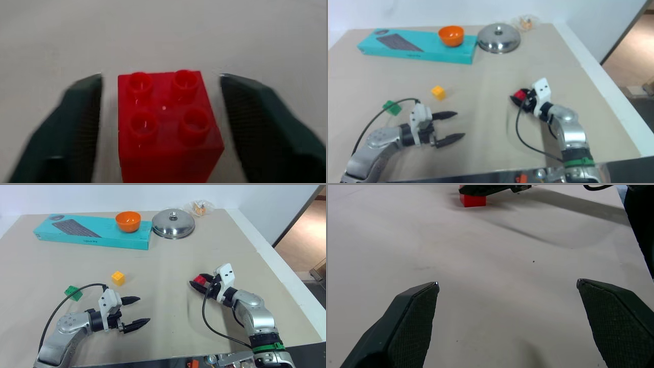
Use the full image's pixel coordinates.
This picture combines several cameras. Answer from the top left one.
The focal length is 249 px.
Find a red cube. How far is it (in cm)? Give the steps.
Location: (166, 126)
Endpoints: (118, 134), (218, 128)
Size in pixels = sqrt((218 - 118)^2 + (134 - 128)^2) = 100 px
Physical size ≈ 3.2 cm
Distance from the camera = focal length * physical size / size in pixels = 249 * 3.2 / 100 = 8.0 cm
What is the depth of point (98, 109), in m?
0.094
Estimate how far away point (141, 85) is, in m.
0.090
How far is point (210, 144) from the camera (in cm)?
7.5
